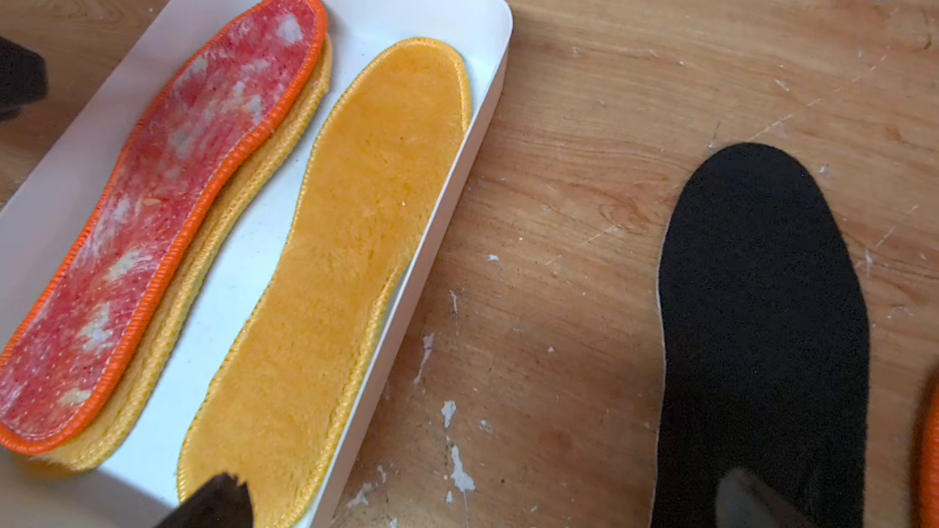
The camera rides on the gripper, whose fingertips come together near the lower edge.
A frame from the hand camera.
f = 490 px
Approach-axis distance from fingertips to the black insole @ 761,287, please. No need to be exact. Around 4 inches to go.
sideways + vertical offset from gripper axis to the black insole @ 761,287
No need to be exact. Go 5 inches right and 1 inch down.
